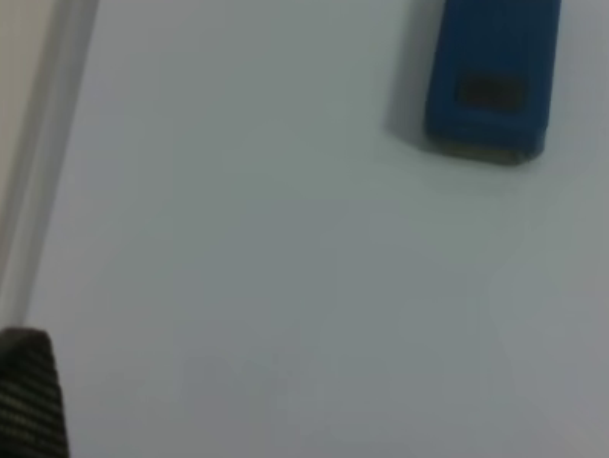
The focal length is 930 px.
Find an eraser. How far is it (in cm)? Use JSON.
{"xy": [493, 49], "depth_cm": 43.0}
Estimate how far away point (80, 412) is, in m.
0.384
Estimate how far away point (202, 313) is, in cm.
40.2
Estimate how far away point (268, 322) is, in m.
0.399
